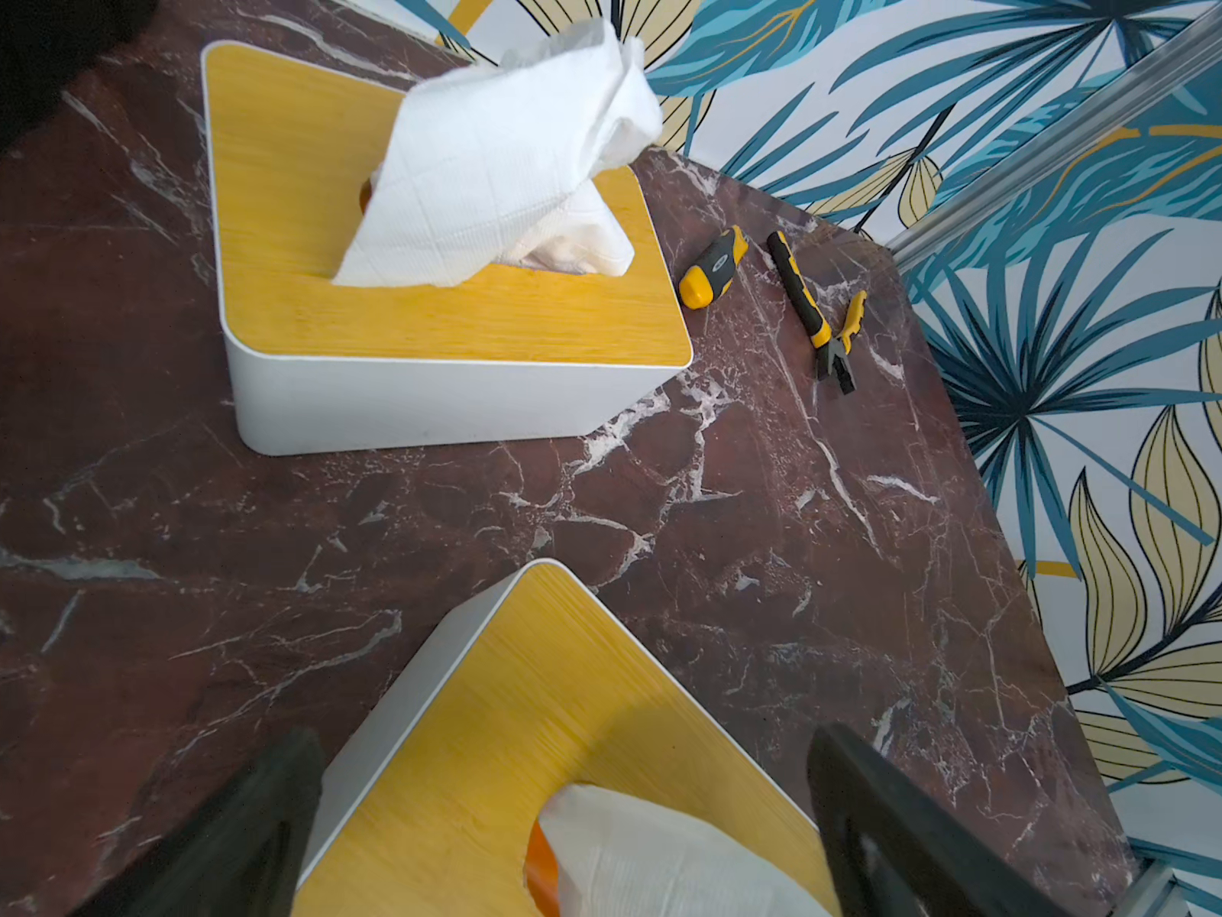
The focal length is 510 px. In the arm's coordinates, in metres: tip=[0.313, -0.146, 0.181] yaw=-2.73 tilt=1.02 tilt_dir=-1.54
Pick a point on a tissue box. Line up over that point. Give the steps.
Tissue box: at (521, 354)
Going straight down, the gripper lands at: (434, 736)
Error right in the picture ≈ 0.021 m
Error up in the picture ≈ 0.133 m
Picture right, in the arm's axes = (cos(yaw), sin(yaw)) = (cos(-2.73), sin(-2.73)) = (-0.916, -0.400)
Picture up, in the arm's axes = (-sin(yaw), cos(yaw)) = (0.400, -0.916)
Move = error right × picture right + error up × picture up = 0.021 × (-0.916, -0.400) + 0.133 × (0.400, -0.916) = (0.034, -0.130) m
New position = tip + move = (0.313, -0.146) + (0.034, -0.130) = (0.347, -0.276) m
Length of the move = √(0.034² + (-0.130)²) = 0.134 m
Lined up to begin with (within 0.02 m)? 0.134 ≥ 0.02, so no
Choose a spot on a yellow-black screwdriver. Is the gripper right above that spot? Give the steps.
Yellow-black screwdriver: at (709, 275)
Going straight down, the gripper lands at: (434, 736)
Error right in the picture ≈ 0.226 m
Error up in the picture ≈ 0.323 m
Picture right, in the arm's axes = (cos(yaw), sin(yaw)) = (cos(-2.73), sin(-2.73)) = (-0.916, -0.400)
Picture up, in the arm's axes = (-sin(yaw), cos(yaw)) = (0.400, -0.916)
Move = error right × picture right + error up × picture up = 0.226 × (-0.916, -0.400) + 0.323 × (0.400, -0.916) = (-0.078, -0.386) m
New position = tip + move = (0.313, -0.146) + (-0.078, -0.386) = (0.235, -0.532) m
Length of the move = √((-0.078)² + (-0.386)²) = 0.394 m
Lined up (within 0.02 m)? 0.394 ≥ 0.02, so no
